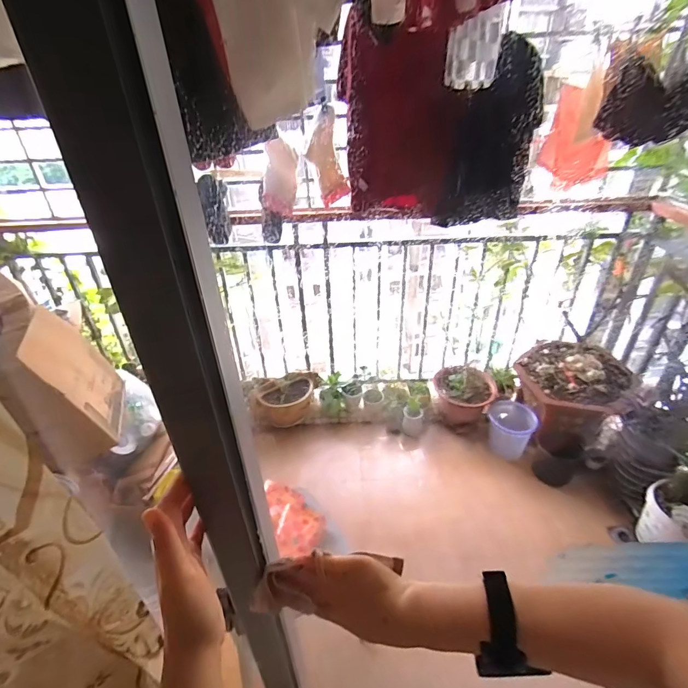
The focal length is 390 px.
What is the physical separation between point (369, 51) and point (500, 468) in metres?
1.82

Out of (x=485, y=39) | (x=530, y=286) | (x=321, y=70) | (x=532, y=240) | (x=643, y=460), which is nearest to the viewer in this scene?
(x=485, y=39)

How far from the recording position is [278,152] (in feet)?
5.05

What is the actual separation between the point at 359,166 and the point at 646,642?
64.98 inches

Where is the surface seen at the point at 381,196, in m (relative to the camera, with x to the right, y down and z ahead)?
(0.162, -0.640, 1.698)

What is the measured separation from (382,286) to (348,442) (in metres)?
0.86

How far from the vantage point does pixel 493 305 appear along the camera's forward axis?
196.6 cm

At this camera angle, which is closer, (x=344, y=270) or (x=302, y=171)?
(x=302, y=171)

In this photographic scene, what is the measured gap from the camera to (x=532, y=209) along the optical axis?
1.85 metres

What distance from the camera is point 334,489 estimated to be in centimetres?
199.4

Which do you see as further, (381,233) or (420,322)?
(420,322)

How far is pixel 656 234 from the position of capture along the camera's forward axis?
166.6 cm

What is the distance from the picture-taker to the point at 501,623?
1.177ft

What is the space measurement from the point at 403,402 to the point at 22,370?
5.372ft

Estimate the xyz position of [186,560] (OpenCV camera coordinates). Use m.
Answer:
(-0.121, 0.166, 0.302)

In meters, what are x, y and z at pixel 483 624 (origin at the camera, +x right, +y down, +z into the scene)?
(0.126, 0.252, 0.354)

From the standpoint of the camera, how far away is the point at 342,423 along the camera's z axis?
220.4cm

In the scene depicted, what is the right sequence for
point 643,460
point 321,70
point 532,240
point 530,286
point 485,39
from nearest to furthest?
point 485,39 < point 321,70 < point 643,460 < point 532,240 < point 530,286

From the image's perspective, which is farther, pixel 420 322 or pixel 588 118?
pixel 420 322

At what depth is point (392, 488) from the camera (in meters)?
1.98

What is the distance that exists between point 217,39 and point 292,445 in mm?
1790

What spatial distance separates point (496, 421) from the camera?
6.407ft

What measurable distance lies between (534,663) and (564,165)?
5.655 ft
